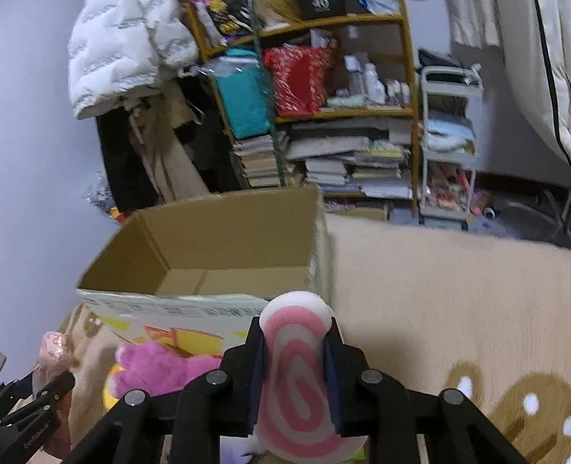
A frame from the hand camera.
Q1. Estimate the distance from the camera to pixel (155,230).
A1. 13.4 inches

Q2. Check which of pixel (233,101) and pixel (326,179) is farther from the camera.
A2. pixel (326,179)

Q3. Measure the straight-line distance from pixel (233,101) to pixel (295,109).
A3. 8.4 inches

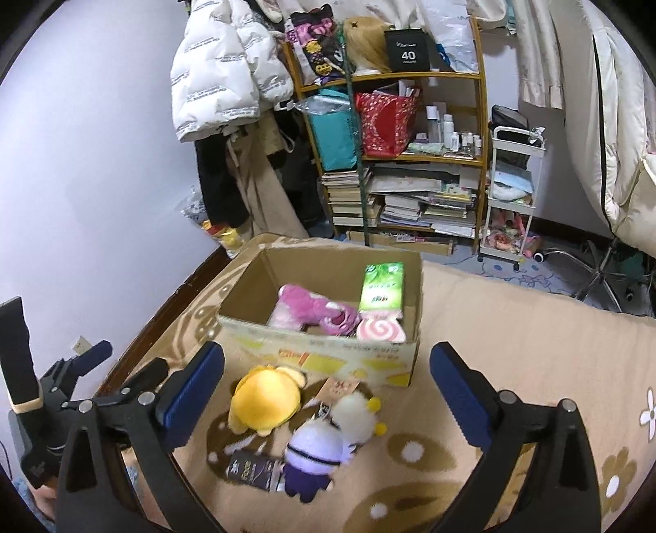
Q4. Estimate the distance from the camera to pixel (320,219).
A4. 51.4 inches

Q5. Check which of pixel (402,367) and pixel (243,90) is farther from the camera.
A5. pixel (243,90)

Q6. Measure the straight-line distance from pixel (248,379) to pixel (320,219).
A6. 43.0 inches

